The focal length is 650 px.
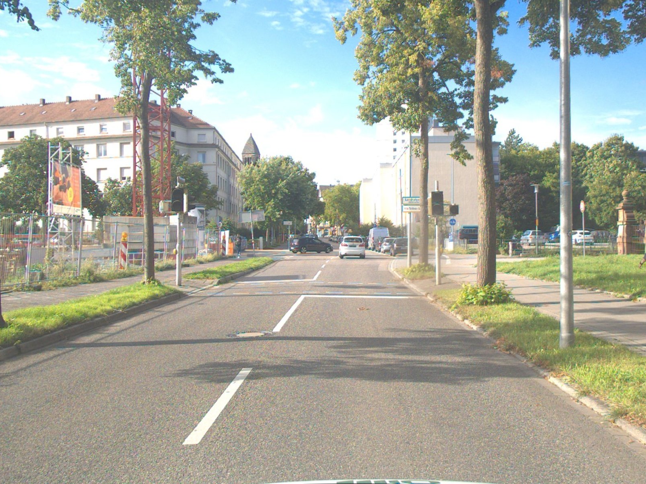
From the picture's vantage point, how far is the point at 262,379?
7237 millimetres

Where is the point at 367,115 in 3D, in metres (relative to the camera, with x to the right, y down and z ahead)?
(1.86, -5.09, 27.42)

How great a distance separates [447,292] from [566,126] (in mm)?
9371

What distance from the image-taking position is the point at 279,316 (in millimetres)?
13756

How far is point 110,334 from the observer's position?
11.7 metres

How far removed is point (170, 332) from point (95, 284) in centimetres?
1133

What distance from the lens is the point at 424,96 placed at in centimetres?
2501

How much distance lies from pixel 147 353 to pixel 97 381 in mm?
1774

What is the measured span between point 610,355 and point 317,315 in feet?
21.9

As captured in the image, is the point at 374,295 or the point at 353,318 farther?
the point at 374,295

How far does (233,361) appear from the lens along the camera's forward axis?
850 cm

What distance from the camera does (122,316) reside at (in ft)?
45.1

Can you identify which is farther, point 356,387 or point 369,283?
point 369,283

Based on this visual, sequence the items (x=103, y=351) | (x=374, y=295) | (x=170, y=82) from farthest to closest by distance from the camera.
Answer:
(x=374, y=295) → (x=170, y=82) → (x=103, y=351)

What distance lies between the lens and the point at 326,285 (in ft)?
76.0

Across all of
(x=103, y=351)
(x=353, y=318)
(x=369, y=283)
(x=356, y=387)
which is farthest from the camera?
(x=369, y=283)

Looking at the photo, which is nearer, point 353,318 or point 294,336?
point 294,336

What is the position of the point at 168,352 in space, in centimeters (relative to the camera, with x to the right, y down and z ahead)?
(-223, 152, 954)

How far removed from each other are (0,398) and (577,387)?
6048 mm

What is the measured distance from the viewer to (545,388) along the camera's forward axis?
23.0ft

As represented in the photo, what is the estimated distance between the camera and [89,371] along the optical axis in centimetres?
815

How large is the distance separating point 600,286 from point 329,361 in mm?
11269

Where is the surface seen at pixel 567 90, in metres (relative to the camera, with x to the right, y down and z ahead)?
(3.29, -1.94, 8.63)
